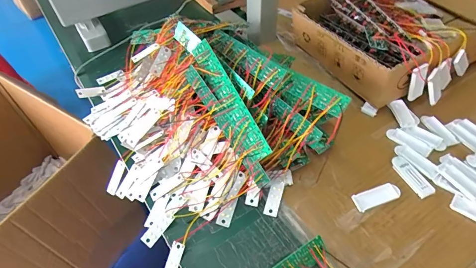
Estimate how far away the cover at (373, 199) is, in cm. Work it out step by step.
Opposite edges: (355, 205), (398, 188)
True span ≈ 5.6 cm
Span in the image = sqrt((398 - 355)^2 + (205 - 188)^2) = 46 px
Focal length ≈ 310 px
Depth = focal length * true span / span in the image = 310 * 5.6 / 46 = 37.7 cm
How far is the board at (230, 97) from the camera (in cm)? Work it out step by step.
Opposite edges: (193, 49), (259, 160)
True span ≈ 15.8 cm
Span in the image = sqrt((259 - 193)^2 + (160 - 49)^2) = 129 px
Depth = focal length * true span / span in the image = 310 * 15.8 / 129 = 38.0 cm
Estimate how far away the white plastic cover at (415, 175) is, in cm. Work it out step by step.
Opposite edges: (393, 157), (429, 195)
True span ≈ 6.5 cm
Span in the image = sqrt((429 - 393)^2 + (195 - 157)^2) = 52 px
Depth = focal length * true span / span in the image = 310 * 6.5 / 52 = 38.8 cm
